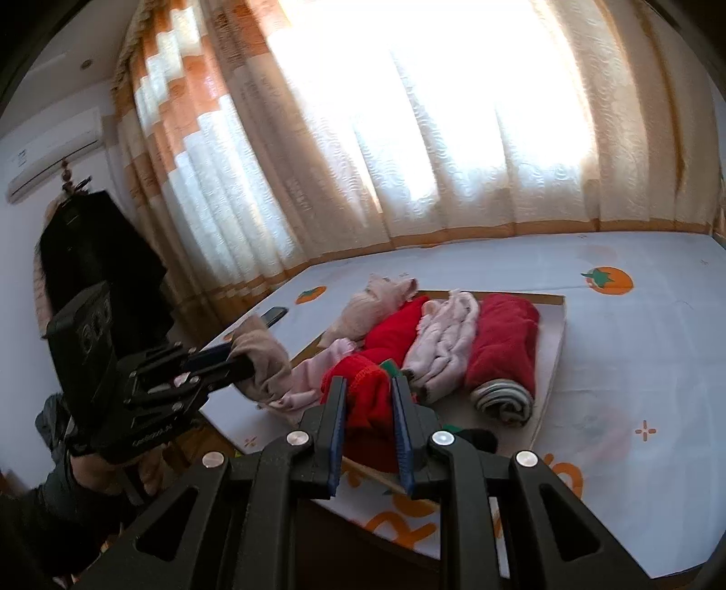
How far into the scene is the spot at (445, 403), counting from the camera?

238 mm or so.

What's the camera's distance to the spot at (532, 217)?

I'd say 474 mm.

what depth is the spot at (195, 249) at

The depth is 1266 mm.

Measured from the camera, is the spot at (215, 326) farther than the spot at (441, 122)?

Yes.

